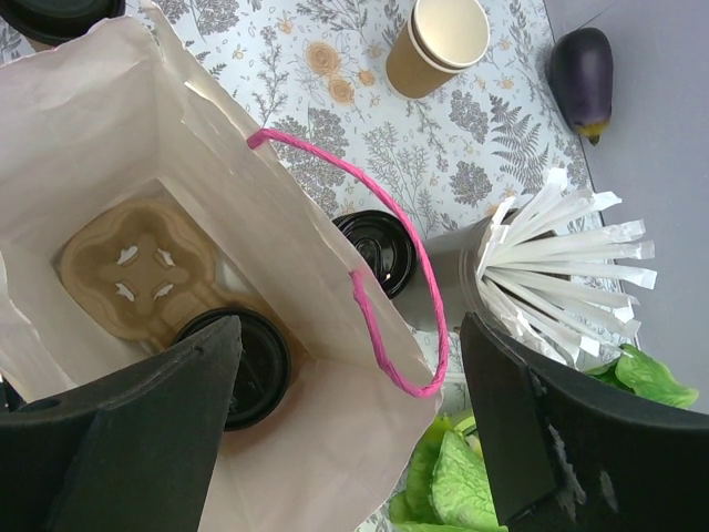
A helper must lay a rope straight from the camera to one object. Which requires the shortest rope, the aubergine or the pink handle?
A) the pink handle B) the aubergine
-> A) the pink handle
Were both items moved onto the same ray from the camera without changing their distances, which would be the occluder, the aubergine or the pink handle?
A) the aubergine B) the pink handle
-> B) the pink handle
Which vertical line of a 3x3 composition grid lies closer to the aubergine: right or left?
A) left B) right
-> B) right
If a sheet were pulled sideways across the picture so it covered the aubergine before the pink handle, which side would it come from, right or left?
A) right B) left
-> A) right
